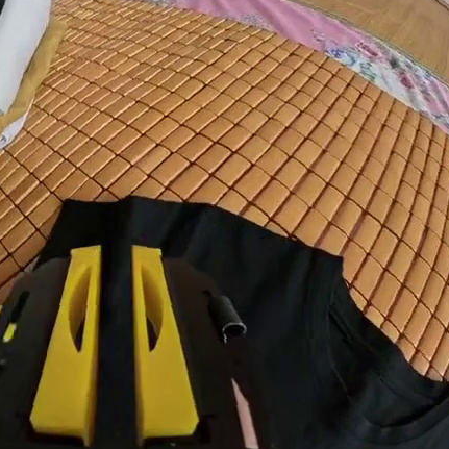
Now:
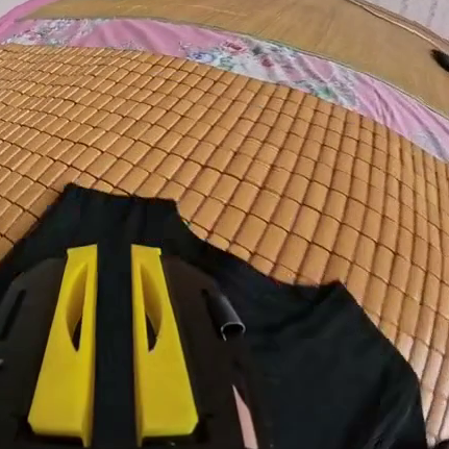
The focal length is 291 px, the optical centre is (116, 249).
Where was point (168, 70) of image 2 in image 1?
[309, 65]
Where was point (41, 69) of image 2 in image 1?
[148, 30]
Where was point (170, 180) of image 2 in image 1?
[329, 221]
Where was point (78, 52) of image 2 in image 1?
[192, 17]
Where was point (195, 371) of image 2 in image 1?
on the gripper
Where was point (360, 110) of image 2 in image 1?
out of view
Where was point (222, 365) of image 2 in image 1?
on the gripper
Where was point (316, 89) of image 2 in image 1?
out of view
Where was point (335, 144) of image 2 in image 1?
out of view
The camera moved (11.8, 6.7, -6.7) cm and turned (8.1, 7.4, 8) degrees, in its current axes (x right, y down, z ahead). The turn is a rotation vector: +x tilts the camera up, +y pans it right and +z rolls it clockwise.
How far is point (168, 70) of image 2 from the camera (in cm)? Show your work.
Same point in image 1: (309, 65)
Lens distortion: too large to triangulate
Depth by eye ≈ 49.5 cm
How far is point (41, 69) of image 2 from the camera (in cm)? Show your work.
Same point in image 1: (148, 30)
Lens distortion: too large to triangulate
Depth by eye ≈ 59.7 cm
